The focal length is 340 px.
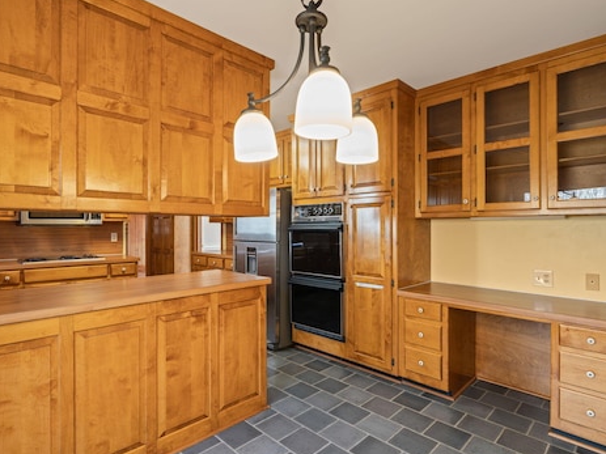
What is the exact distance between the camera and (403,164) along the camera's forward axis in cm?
290

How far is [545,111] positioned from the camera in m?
2.43

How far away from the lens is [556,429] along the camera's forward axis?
218cm

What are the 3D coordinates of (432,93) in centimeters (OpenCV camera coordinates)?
(109, -113, 295)

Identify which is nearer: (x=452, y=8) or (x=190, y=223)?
(x=452, y=8)

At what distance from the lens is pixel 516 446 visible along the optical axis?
209cm

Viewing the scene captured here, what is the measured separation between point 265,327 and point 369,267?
1.12 metres

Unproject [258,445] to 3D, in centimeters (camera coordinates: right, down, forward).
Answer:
(-27, 128, 200)

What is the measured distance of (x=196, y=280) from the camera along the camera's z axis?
2.18 meters

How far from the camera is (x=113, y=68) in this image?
1.71 m

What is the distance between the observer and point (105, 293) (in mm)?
1737

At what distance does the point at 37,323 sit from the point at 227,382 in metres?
1.14

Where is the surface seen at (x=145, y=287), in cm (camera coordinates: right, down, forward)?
(-91, 35, 193)

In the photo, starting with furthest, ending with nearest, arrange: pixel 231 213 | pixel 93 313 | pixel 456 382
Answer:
1. pixel 456 382
2. pixel 231 213
3. pixel 93 313

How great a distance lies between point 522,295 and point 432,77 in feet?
6.04

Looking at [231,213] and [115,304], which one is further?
[231,213]

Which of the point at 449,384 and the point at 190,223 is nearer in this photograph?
the point at 449,384

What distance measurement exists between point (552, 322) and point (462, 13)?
6.26 feet

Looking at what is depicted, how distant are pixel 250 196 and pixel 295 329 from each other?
1831mm

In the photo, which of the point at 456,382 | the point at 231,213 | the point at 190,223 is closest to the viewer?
the point at 231,213

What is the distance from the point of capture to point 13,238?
152 inches

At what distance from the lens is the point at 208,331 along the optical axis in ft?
6.63

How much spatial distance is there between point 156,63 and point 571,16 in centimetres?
237
